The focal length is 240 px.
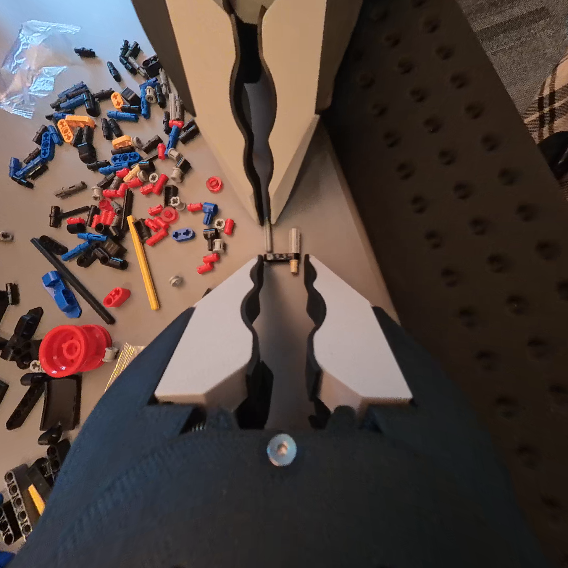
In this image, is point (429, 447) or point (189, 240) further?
point (189, 240)

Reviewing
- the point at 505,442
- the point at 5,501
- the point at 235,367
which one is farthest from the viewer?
the point at 5,501

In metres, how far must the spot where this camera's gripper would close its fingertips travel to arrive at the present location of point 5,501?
0.24

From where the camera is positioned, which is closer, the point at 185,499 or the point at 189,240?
the point at 185,499

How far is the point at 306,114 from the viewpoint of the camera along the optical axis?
0.11m

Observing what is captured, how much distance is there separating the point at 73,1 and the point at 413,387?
38.8cm

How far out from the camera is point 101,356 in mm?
155

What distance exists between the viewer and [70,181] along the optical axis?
186 millimetres

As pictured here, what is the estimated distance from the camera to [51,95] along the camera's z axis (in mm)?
201

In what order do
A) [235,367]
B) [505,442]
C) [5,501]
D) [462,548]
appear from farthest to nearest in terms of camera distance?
1. [5,501]
2. [505,442]
3. [235,367]
4. [462,548]

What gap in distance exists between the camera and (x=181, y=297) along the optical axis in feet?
0.53

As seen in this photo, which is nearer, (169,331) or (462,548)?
(462,548)

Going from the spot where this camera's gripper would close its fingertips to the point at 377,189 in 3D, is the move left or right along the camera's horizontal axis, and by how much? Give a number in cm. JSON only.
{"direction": "right", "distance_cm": 5.4}

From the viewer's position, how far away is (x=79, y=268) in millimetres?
174

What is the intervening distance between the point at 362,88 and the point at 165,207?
15.0cm

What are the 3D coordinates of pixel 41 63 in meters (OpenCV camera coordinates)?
(-0.208, -0.189, 0.205)

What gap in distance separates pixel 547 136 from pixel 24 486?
410 mm

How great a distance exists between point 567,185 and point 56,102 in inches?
14.66

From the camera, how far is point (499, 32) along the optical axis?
92.6 cm

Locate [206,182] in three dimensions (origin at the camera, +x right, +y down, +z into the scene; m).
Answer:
(-0.055, -0.072, 0.169)

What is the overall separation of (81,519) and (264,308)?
11.7 cm

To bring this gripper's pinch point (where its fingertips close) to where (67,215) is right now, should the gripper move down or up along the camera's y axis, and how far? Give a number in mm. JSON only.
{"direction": "up", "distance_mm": 36}

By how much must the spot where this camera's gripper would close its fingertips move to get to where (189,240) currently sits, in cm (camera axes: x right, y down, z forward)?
(-6.6, -1.5, 1.5)

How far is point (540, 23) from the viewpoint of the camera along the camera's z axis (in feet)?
2.97

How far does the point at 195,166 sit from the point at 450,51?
175mm

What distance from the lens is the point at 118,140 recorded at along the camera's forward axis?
0.582 ft

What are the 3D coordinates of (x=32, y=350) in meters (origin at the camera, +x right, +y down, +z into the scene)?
(-0.168, 0.045, 0.159)
